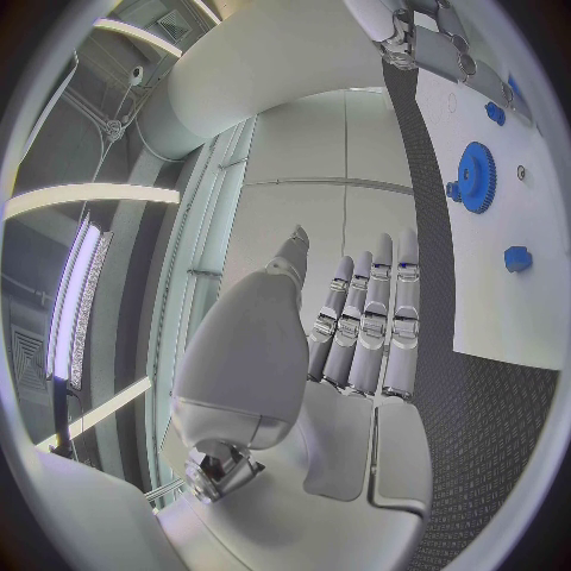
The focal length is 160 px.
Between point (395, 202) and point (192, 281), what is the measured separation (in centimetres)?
208.3

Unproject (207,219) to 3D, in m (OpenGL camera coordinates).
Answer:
(-1.004, 0.666, -1.791)

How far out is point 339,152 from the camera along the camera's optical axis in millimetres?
1011

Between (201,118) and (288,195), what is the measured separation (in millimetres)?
1049

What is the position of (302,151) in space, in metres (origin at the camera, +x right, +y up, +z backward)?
(0.104, 0.853, -1.113)

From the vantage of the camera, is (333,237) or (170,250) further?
(170,250)

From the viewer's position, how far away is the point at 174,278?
158.3cm

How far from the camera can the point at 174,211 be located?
5.018 feet

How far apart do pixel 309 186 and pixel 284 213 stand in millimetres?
238

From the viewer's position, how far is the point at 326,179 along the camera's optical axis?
40.28 inches

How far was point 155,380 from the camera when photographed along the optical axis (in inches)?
51.69

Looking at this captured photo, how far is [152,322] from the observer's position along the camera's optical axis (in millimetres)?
1384

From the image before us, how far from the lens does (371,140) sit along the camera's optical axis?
0.938 metres

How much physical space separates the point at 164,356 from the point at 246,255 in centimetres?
139.6

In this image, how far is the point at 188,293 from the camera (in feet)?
5.711

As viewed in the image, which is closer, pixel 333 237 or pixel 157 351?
pixel 333 237

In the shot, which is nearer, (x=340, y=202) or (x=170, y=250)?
(x=340, y=202)
